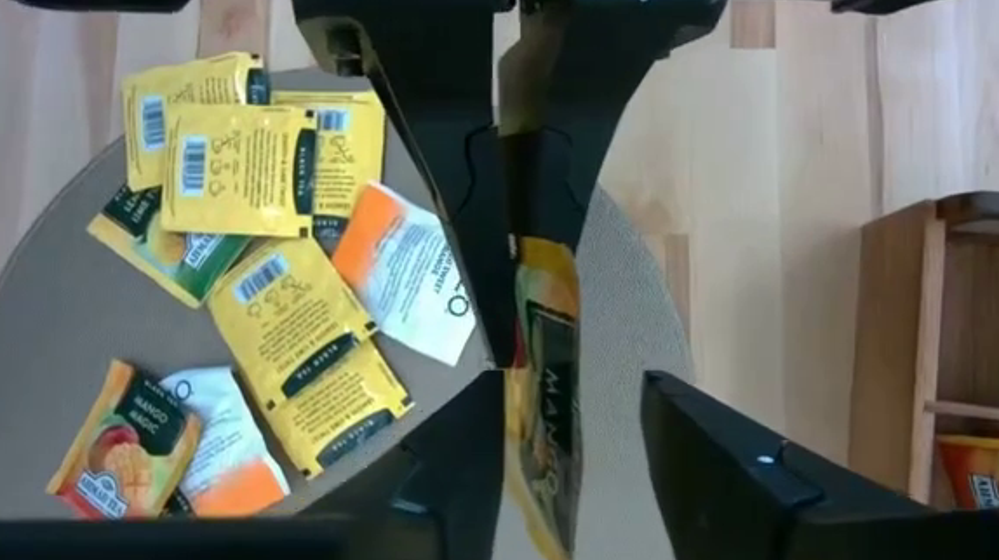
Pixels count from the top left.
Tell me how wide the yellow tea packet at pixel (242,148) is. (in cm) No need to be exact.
It's about 7 cm across.
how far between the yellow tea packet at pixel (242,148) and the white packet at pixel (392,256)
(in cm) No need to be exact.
Around 9 cm.
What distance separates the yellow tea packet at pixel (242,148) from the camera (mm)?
280 mm, roughly.
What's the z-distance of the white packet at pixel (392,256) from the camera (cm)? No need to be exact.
It's roughly 28 cm from the lens.
